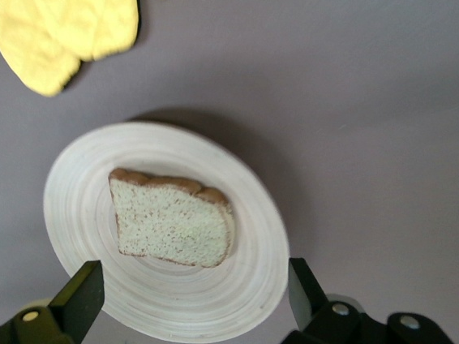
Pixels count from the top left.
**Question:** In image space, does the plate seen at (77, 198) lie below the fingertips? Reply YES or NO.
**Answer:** NO

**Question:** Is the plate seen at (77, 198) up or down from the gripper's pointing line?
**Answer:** Down

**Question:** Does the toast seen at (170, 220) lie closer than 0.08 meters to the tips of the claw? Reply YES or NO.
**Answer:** NO

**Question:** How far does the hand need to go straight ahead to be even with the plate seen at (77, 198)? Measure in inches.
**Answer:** 8.1 inches

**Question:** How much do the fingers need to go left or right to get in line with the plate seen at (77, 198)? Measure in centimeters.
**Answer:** Left by 15.2 centimeters

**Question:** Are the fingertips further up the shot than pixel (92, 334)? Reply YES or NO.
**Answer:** YES

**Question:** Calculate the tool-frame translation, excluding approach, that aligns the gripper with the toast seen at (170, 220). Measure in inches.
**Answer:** Left by 1.6 inches / down by 1.6 inches

